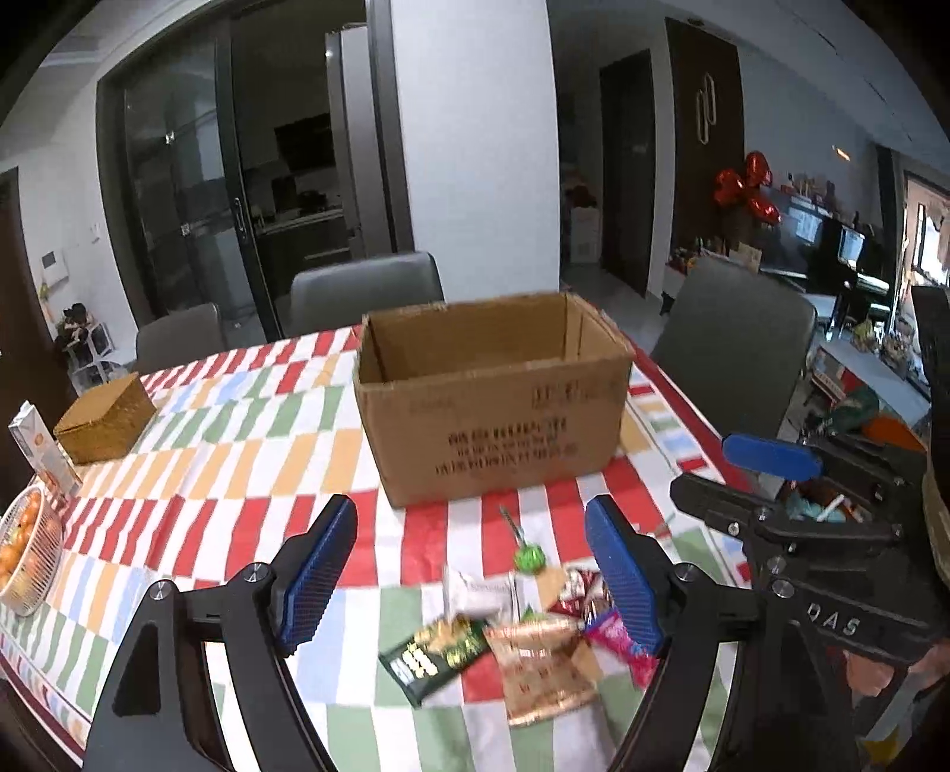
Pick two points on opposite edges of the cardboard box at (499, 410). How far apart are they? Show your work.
Physical size ≈ 19.7 cm
Edge pixels: (484, 301), (510, 488)
Size in pixels = sqrt((510 - 484)^2 + (488 - 301)^2) = 189 px
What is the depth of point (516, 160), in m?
1.155
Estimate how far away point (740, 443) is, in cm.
14.9
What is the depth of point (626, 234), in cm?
277.4
